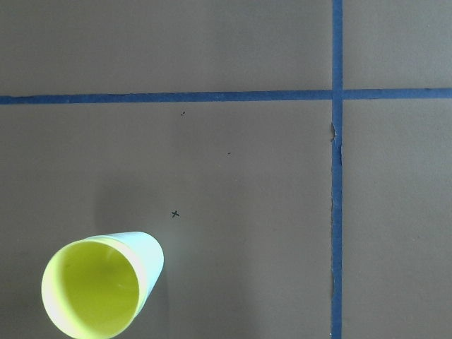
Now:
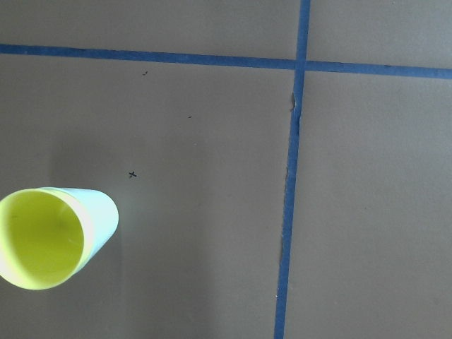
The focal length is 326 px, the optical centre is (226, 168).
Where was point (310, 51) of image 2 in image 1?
[346, 80]
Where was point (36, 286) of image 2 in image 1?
[93, 336]
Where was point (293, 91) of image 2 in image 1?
[332, 121]
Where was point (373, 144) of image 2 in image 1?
[421, 169]
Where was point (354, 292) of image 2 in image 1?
[414, 326]
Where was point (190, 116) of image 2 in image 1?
[229, 153]
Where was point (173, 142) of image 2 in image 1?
[214, 179]
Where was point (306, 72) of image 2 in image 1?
[344, 101]
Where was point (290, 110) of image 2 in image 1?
[331, 140]
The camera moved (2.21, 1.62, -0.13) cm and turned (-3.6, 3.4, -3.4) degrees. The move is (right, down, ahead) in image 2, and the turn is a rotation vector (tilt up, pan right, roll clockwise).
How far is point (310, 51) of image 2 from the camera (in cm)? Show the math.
In image 1: (346, 80)
Lens distortion: small
Without the rotation = (346, 80) rotated by (3.6, -3.4, 3.4) degrees = (332, 66)
Parallax in x = 332 - 310 = 22 px
Pixels from centre = 332 - 226 = 106 px
Depth = (focal length * move right - pixels from centre * move ahead) / parallax = (326 * 2.21 - 106 * (-0.13)) / 22 = (720.46 - (-13.78)) / 22 = 734.24 / 22 = 33.4 cm
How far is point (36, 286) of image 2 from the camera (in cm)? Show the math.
In image 1: (93, 336)
Lens distortion: small
Without the rotation = (93, 336) rotated by (3.6, -3.4, 3.4) degrees = (65, 306)
Parallax in x = 65 - 36 = 29 px
Pixels from centre = 65 - 226 = -161 px
Depth = (focal length * move right - pixels from centre * move ahead) / parallax = (326 * 2.21 - (-161) * (-0.13)) / 29 = (720.46 - 20.93) / 29 = 699.53 / 29 = 24.1 cm
